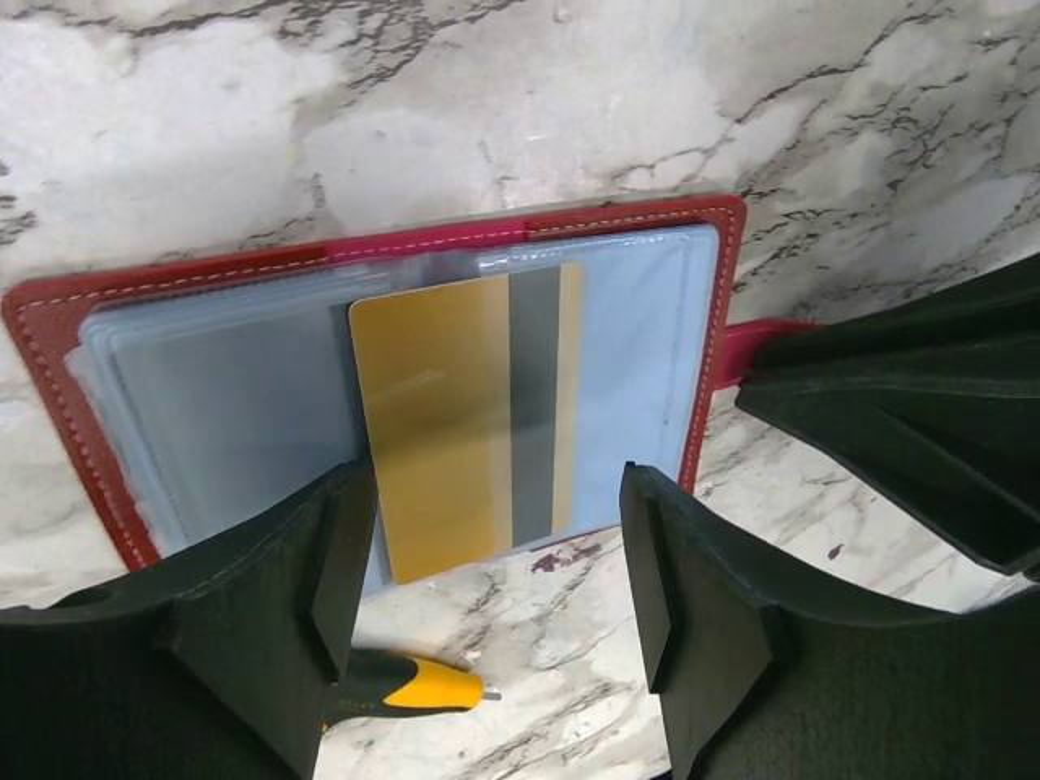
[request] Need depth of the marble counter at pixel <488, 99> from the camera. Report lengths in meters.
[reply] That's 0.128 meters.
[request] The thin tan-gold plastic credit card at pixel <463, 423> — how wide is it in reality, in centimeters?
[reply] Just about 5.4 centimeters.
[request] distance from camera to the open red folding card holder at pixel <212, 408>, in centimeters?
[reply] It's about 12.9 centimeters away.
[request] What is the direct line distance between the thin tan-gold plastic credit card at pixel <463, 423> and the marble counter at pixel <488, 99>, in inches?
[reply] I get 2.8 inches.
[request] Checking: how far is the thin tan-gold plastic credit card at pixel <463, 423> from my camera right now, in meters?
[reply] About 0.155 meters.
